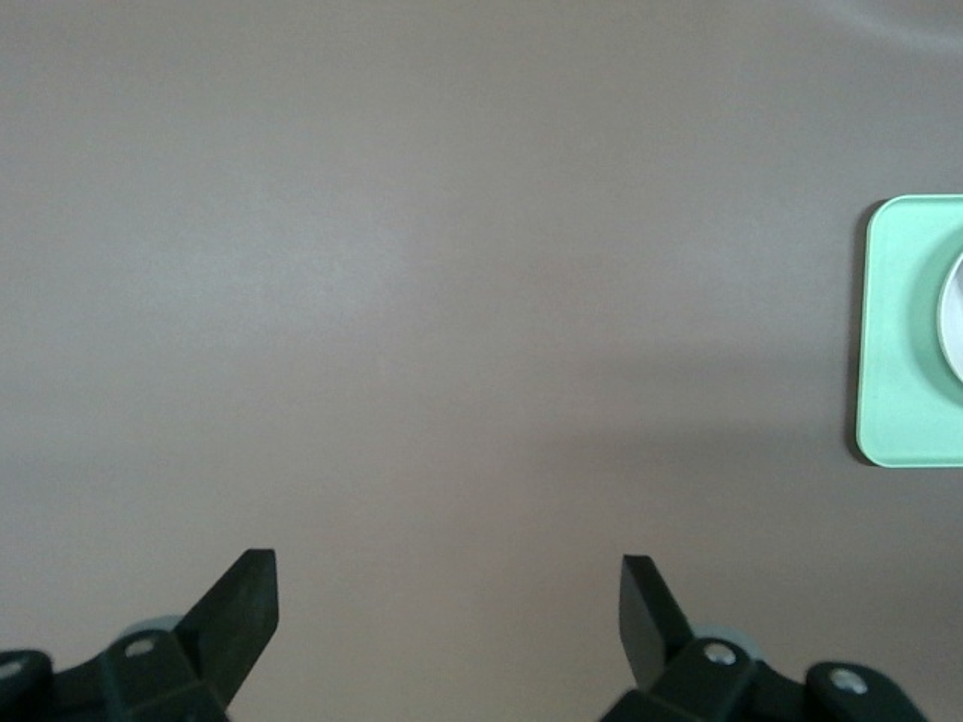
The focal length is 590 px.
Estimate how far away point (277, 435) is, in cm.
58.1
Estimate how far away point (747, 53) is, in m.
0.550
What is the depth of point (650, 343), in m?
0.574
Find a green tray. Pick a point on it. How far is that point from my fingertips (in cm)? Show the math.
Where the fingertips would meet: pixel (449, 587), depth ≈ 16.4 cm
Green tray: pixel (911, 394), depth ≈ 57.6 cm
Ahead = object depth - fingertip depth = 57.6 - 16.4 = 41.2 cm
Right of the fingertips ≈ 43.4 cm
Down from the fingertips ≈ -3.5 cm
Total distance = √(ahead² + right² + down²) = √(41.2² + 43.4² + (-3.5)²) = 59.9 cm
